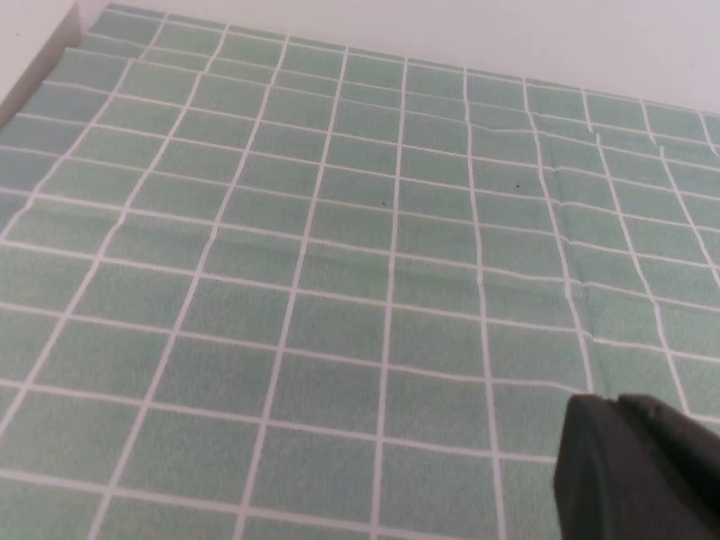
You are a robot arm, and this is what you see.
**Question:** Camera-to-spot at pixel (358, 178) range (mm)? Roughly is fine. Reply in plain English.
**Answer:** By my estimate, the spot at pixel (358, 178) is 477 millimetres from the camera.

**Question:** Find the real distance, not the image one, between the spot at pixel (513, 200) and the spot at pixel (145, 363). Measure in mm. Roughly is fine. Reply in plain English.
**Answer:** The real-world distance between the spot at pixel (513, 200) and the spot at pixel (145, 363) is approximately 279 millimetres.

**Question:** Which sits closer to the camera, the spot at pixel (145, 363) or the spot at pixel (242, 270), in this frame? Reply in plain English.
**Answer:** Comparing the spot at pixel (145, 363) with the spot at pixel (242, 270), the nearer to the camera is the spot at pixel (145, 363).

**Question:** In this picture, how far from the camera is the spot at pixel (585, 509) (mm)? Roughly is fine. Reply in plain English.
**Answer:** Measured from the camera, the spot at pixel (585, 509) is 99 millimetres away.

